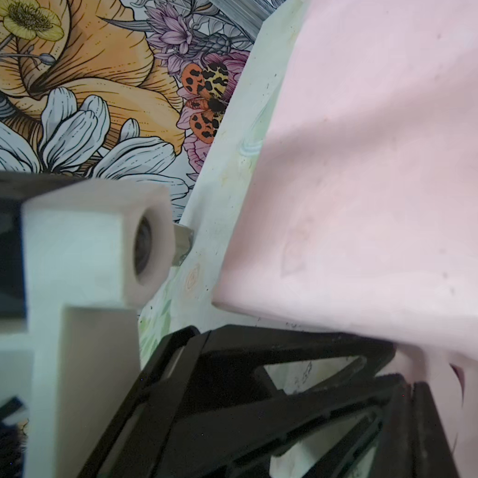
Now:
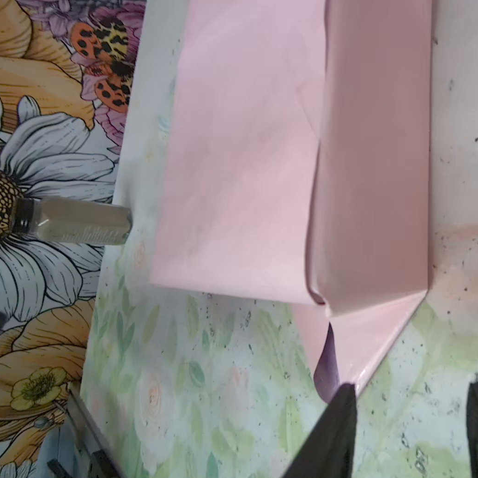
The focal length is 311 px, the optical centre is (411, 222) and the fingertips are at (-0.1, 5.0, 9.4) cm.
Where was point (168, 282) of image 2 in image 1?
[243, 300]
